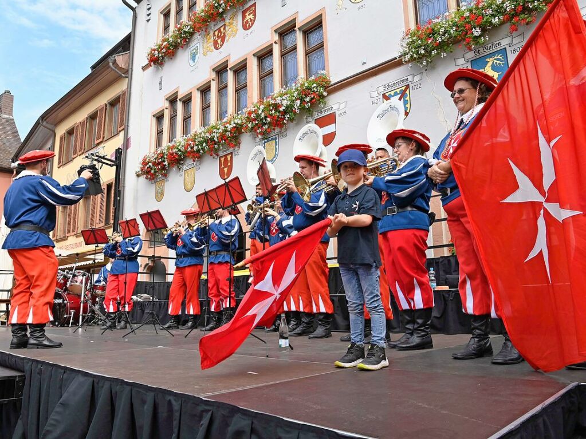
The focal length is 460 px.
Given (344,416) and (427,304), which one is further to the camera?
(427,304)

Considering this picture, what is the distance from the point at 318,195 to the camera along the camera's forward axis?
5.91 meters

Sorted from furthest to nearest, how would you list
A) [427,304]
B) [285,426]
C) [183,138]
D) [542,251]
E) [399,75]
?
1. [183,138]
2. [399,75]
3. [427,304]
4. [542,251]
5. [285,426]

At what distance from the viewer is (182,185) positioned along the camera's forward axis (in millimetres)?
15117

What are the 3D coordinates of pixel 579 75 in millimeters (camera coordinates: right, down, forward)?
(1630, -817, 2588)

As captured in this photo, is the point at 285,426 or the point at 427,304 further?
the point at 427,304

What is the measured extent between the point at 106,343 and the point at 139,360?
7.03 ft

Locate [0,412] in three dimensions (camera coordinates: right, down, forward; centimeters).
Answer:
(-271, 179, 422)

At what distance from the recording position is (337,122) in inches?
418

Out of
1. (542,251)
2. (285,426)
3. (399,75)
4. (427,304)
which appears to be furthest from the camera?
(399,75)

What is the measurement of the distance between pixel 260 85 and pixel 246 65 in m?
1.19

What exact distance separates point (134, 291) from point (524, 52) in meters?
11.3

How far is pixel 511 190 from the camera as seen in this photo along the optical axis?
9.27ft

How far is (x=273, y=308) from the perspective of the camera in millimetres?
3863

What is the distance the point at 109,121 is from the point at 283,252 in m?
18.3

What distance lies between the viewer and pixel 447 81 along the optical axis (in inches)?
162

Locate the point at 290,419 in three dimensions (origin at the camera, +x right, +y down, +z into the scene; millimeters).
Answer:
(-12, 864, 1970)

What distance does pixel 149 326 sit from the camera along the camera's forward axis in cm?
1023

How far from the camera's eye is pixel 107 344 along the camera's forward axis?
5.91 meters

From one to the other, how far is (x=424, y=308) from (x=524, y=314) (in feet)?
5.92

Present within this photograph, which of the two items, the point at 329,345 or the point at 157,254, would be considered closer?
the point at 329,345

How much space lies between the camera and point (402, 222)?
4.58m

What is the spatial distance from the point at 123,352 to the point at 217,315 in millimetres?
3927
